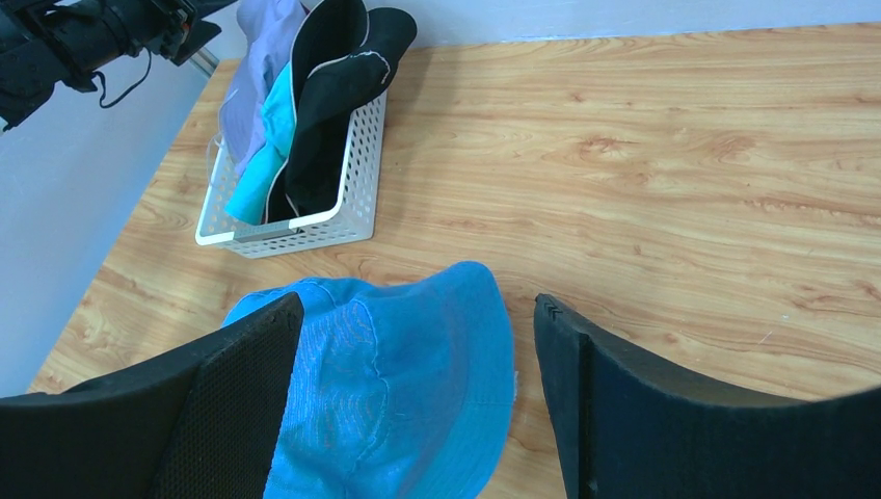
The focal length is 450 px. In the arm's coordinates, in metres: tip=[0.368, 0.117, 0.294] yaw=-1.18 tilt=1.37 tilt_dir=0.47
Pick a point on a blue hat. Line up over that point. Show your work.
Blue hat: pixel (396, 421)
Where the gripper would land: (552, 413)
Error right in the picture ≈ -0.050 m
Error up in the picture ≈ -0.025 m
Picture right, in the arm's axes = (cos(yaw), sin(yaw)) = (cos(-1.18), sin(-1.18)) = (0.381, -0.925)
Picture up, in the arm's axes = (-sin(yaw), cos(yaw)) = (0.925, 0.381)
Move = error right × picture right + error up × picture up = -0.050 × (0.381, -0.925) + (-0.025) × (0.925, 0.381) = (-0.042, 0.037) m
Goal = tip + move = (0.368, 0.117) + (-0.042, 0.037) = (0.326, 0.154) m
Length of the move = √((-0.042)² + 0.037²) = 0.056 m
Lined up before moving (within 0.02 m)? 0.056 ≥ 0.02, so no
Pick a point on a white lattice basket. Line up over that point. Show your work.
White lattice basket: pixel (341, 226)
Where the gripper would land: (552, 413)
Error right in the picture ≈ -0.198 m
Error up in the picture ≈ 0.197 m
Picture right, in the arm's axes = (cos(yaw), sin(yaw)) = (cos(-1.18), sin(-1.18)) = (0.381, -0.925)
Picture up, in the arm's axes = (-sin(yaw), cos(yaw)) = (0.925, 0.381)
Move = error right × picture right + error up × picture up = -0.198 × (0.381, -0.925) + 0.197 × (0.925, 0.381) = (0.107, 0.258) m
Goal = tip + move = (0.368, 0.117) + (0.107, 0.258) = (0.475, 0.375) m
Length of the move = √(0.107² + 0.258²) = 0.279 m
Lined up before moving (within 0.02 m)? 0.279 ≥ 0.02, so no
